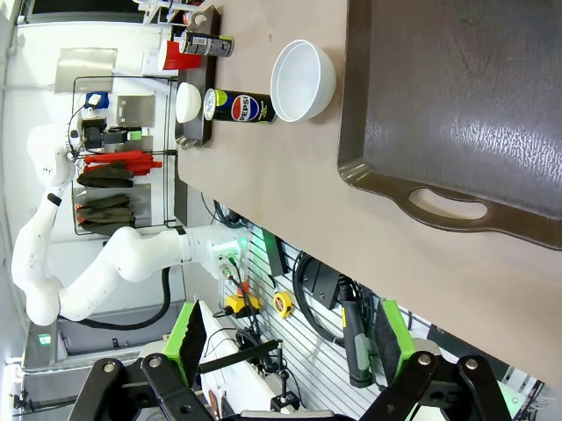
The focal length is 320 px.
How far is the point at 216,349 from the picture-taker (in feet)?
3.559

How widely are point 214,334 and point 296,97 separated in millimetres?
925

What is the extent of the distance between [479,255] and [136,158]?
4.341 metres

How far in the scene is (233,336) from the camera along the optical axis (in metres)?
1.030

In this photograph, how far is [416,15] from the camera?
27.1 cm

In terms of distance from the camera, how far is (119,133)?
77.0cm

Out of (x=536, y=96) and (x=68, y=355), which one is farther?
(x=68, y=355)

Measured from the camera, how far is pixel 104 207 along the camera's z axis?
12.648ft

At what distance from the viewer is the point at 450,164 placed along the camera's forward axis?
273 mm

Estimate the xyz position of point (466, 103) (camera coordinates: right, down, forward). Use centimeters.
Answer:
(17.1, -10.6, 24.8)

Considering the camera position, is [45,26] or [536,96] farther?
[45,26]

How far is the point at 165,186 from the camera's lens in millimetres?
4376

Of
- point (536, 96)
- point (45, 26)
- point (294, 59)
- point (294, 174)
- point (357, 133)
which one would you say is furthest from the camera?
point (45, 26)

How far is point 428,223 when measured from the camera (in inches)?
10.37

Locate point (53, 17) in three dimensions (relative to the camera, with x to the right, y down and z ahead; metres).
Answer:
(-3.070, -2.682, 2.841)

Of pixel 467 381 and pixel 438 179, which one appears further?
pixel 438 179

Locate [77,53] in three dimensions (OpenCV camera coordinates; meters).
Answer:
(-2.674, -2.156, 3.164)

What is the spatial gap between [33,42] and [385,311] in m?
4.842

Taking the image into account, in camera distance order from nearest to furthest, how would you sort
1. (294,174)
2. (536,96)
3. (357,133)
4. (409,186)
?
(536,96), (409,186), (357,133), (294,174)

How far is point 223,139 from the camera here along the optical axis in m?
0.728

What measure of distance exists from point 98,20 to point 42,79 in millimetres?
1104

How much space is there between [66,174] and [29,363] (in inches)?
146.17

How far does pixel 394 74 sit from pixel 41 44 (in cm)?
465.6
